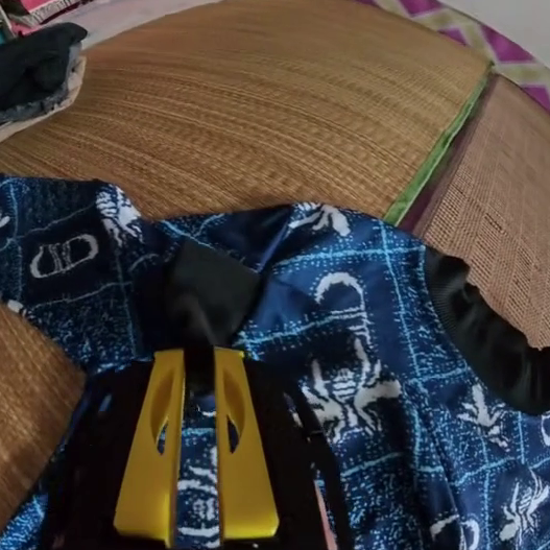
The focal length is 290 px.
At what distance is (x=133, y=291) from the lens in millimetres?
221

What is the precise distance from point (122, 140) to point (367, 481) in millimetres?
456

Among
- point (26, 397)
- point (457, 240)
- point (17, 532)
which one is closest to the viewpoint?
point (17, 532)

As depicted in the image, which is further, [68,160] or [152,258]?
[68,160]

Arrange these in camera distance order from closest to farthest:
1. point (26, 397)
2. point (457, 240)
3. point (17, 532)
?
1. point (17, 532)
2. point (26, 397)
3. point (457, 240)

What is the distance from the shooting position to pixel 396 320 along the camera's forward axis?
24.3 centimetres

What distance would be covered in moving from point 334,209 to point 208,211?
4.69 inches

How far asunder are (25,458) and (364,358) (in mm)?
286

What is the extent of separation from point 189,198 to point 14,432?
28.1cm

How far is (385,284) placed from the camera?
0.849ft

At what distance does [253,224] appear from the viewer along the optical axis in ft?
0.891

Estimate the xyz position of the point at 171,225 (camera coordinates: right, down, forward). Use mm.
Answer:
(-93, -48, 265)

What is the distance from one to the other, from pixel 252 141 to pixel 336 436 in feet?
1.061

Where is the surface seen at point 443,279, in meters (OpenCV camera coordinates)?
(0.163, -0.004, 0.270)

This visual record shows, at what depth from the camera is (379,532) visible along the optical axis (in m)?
0.152

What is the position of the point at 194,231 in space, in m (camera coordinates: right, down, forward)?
(-0.071, -0.041, 0.262)

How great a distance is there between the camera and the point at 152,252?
0.242 m

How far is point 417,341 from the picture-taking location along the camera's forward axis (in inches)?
9.34

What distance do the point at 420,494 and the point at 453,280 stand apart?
194mm

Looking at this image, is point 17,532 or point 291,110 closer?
point 17,532

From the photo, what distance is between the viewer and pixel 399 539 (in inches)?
5.90

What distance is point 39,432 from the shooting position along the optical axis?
161 mm

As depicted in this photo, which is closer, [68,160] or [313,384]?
[313,384]
